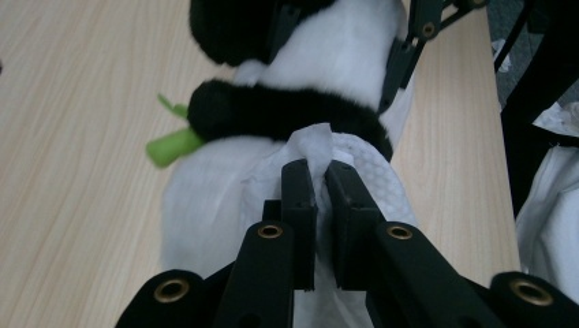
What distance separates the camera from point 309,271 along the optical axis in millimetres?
75

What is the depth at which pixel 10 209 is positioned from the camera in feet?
0.823

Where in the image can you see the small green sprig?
(172,145)

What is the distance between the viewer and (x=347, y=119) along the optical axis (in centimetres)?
13.5

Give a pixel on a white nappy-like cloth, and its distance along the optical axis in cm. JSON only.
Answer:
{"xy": [321, 145], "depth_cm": 9.6}

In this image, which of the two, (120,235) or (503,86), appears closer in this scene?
(120,235)

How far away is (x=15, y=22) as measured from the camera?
33.1 centimetres

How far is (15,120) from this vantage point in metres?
0.283

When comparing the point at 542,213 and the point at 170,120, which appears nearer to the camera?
the point at 170,120

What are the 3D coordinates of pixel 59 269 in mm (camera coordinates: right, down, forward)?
(-181, 83, 231)

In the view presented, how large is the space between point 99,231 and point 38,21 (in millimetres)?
265

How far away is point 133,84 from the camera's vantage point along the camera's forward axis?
0.291m

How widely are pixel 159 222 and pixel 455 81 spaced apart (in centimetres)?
28.7

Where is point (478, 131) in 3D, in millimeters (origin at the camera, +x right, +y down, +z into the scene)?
(161, -27, 251)

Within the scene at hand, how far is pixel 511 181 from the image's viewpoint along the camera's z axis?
0.346m

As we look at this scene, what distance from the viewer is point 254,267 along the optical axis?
2.27 inches

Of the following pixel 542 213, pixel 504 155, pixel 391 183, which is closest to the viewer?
pixel 391 183

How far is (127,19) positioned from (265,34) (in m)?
0.253

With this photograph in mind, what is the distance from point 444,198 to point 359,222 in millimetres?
193
